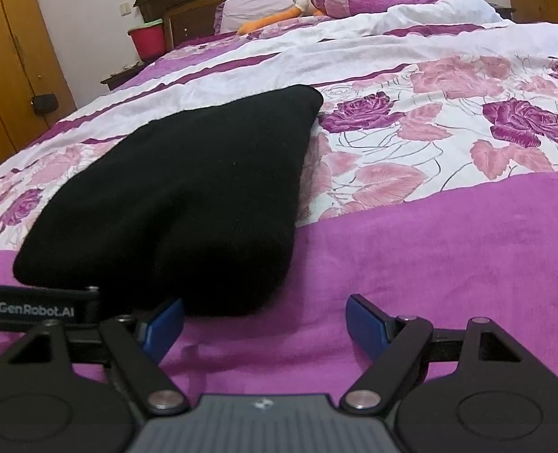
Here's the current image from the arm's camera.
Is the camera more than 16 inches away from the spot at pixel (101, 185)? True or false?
False.

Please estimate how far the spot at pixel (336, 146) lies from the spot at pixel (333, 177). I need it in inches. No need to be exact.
2 inches

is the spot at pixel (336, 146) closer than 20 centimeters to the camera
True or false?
False.

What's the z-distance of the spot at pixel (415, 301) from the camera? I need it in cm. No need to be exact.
Roughly 15 centimeters.

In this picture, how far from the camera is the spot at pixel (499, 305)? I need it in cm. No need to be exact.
Approximately 13 centimeters.

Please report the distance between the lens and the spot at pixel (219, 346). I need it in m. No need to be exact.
Estimated at 0.16 meters.

